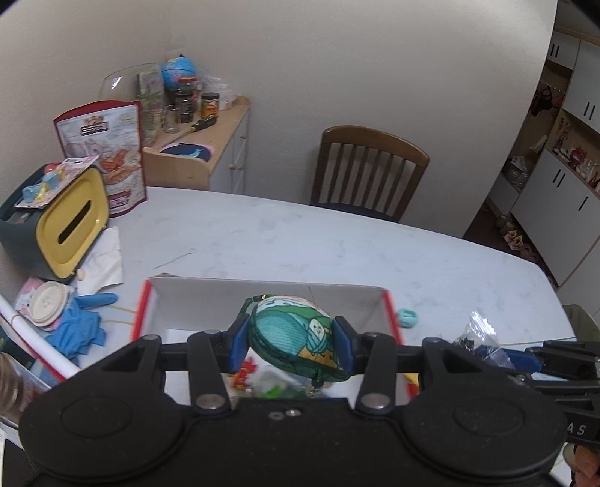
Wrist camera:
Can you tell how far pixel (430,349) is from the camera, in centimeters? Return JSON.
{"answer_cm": 8.4}
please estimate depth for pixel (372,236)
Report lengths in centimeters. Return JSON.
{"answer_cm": 57.0}
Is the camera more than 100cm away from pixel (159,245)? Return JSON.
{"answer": false}
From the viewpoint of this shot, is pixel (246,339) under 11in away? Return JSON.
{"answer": true}
